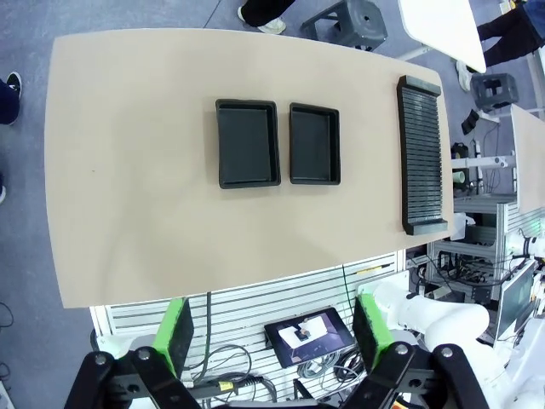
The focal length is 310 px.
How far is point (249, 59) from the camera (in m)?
0.663
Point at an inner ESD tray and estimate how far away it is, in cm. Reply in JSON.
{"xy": [247, 123], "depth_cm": 67.0}
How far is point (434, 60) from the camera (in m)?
2.226
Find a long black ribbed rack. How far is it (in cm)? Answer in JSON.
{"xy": [417, 95], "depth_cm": 85.1}
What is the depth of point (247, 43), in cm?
65.8
